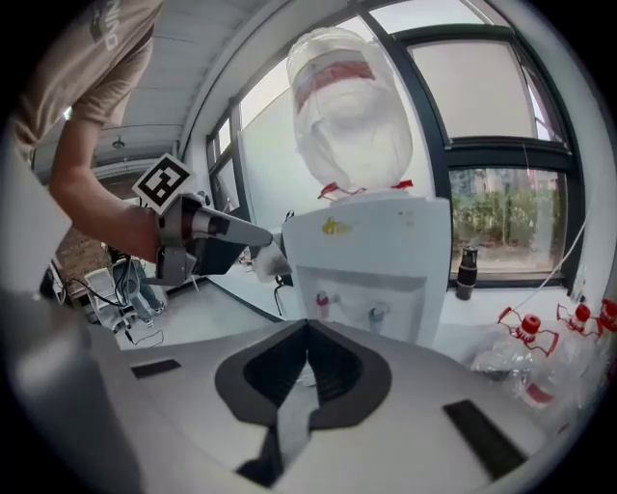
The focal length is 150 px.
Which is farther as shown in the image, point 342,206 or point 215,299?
point 215,299

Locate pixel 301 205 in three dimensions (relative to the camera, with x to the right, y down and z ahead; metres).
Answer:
(-0.071, -0.340, 1.148)

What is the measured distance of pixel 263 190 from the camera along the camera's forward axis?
136.6cm

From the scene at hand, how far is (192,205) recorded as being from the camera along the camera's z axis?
5.58 inches

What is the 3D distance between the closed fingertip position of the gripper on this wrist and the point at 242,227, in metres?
0.136

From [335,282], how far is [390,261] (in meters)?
0.119

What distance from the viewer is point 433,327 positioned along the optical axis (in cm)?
16.1

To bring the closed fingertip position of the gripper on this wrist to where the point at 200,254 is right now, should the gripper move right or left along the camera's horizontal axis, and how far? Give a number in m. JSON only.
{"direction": "left", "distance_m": 0.146}

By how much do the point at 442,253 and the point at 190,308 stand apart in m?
2.596

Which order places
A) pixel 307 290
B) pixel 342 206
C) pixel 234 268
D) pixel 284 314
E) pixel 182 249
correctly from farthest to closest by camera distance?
pixel 234 268 → pixel 284 314 → pixel 307 290 → pixel 342 206 → pixel 182 249

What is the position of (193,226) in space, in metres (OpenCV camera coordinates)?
(-0.143, -0.027, 0.149)

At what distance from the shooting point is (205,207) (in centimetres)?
15.2

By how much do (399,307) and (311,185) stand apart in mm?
1016

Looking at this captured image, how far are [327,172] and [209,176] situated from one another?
2.516 metres

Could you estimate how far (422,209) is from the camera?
0.454 feet

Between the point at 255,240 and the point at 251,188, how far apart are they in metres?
1.549

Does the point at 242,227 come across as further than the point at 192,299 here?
No

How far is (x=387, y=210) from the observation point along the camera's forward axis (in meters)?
0.164

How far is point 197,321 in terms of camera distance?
1379 millimetres

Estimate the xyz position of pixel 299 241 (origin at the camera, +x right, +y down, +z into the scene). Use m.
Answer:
(-0.021, -0.012, 0.283)

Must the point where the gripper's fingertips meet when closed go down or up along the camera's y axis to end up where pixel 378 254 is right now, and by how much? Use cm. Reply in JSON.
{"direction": "up", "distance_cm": 4.5}

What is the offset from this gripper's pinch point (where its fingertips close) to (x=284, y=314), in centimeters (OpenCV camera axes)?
(-19.1, 46.6, 97.1)

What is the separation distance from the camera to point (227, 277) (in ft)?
5.682

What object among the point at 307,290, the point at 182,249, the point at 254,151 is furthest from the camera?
the point at 254,151

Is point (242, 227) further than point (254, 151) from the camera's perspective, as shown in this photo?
No

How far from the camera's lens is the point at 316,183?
3.308ft

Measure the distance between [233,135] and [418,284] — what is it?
2041mm
